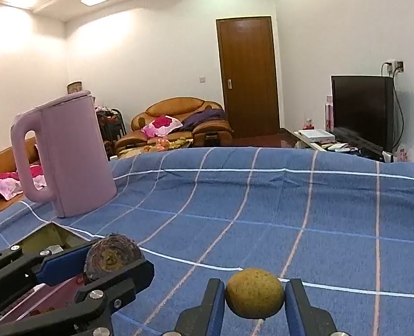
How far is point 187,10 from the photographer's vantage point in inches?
153.65

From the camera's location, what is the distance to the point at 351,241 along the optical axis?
9.94 inches

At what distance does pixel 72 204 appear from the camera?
1.498ft

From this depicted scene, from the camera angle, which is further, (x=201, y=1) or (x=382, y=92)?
(x=201, y=1)

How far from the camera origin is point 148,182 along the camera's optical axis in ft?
1.620

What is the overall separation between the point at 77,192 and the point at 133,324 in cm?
32.5

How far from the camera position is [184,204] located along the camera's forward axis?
0.405 meters

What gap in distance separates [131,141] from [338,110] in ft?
8.289

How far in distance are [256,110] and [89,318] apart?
4447mm

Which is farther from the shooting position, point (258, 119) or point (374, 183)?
point (258, 119)

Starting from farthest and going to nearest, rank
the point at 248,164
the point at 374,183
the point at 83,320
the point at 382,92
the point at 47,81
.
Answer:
1. the point at 47,81
2. the point at 382,92
3. the point at 248,164
4. the point at 374,183
5. the point at 83,320

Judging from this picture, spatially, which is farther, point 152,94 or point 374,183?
point 152,94

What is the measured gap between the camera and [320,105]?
2.658 m

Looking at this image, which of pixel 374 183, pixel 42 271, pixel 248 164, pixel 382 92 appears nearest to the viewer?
pixel 42 271

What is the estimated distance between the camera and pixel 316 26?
2.392m

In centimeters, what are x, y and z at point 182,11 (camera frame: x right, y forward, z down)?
(-50.0, 390.2, -258.3)

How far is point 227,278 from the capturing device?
0.769 feet

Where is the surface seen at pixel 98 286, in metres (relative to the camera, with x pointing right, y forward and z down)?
(-0.057, 0.120, 0.056)

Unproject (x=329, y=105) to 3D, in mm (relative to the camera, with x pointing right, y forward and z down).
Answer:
(1026, 2136, -568)

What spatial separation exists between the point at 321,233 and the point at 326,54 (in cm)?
253.1

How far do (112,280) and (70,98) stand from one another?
397mm

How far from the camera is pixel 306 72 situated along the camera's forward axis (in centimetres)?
296.8

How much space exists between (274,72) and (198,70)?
4.022 ft
